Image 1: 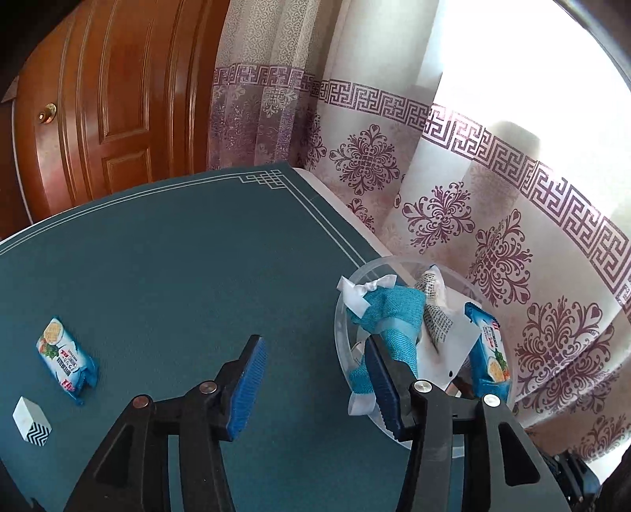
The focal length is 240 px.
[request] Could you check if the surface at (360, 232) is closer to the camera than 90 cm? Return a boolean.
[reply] True
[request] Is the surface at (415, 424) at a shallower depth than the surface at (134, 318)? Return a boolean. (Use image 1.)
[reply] True
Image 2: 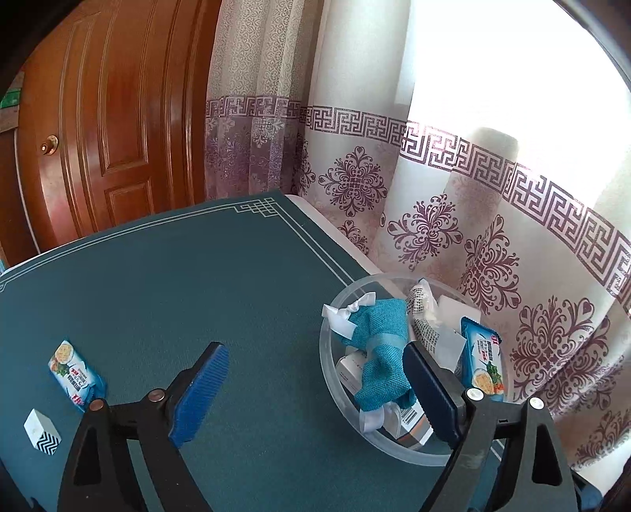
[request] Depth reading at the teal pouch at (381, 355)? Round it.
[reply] 16 cm
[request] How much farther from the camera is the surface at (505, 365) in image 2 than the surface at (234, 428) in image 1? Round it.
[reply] 14 cm
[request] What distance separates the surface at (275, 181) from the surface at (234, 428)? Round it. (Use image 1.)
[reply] 41 cm
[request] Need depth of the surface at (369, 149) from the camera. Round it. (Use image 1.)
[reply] 40 cm
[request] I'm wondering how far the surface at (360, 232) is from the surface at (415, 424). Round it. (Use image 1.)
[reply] 31 cm
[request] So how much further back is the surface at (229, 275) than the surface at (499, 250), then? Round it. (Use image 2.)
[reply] 7 cm
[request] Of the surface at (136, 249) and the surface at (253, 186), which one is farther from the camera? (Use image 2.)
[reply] The surface at (253, 186)
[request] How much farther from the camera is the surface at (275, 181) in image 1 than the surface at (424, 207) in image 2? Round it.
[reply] 12 cm
